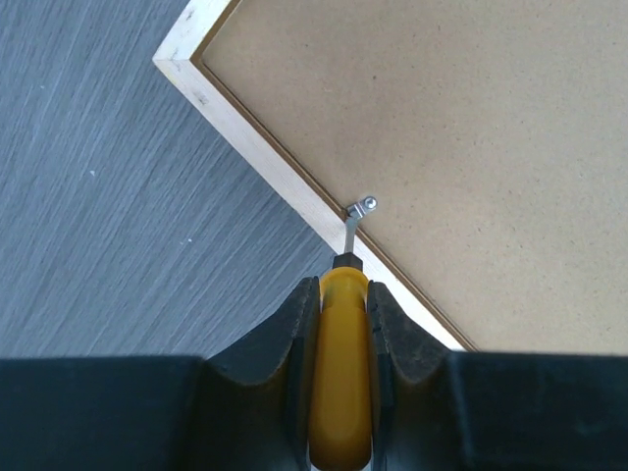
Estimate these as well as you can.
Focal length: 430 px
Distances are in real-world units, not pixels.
[INFO] dist pixel x=469, y=266 to pixel x=565, y=232: 4.7 cm.
[INFO] pixel x=535, y=47 depth: 17.0 cm.
[INFO] nearest to cam (pixel x=368, y=444|pixel x=275, y=274): Pixel x=368, y=444.
[INFO] pixel x=106, y=119 distance from viewpoint: 25.2 cm.
[INFO] camera-to-pixel x=181, y=191 distance: 25.4 cm.
[INFO] pixel x=469, y=266 observed depth: 20.9 cm.
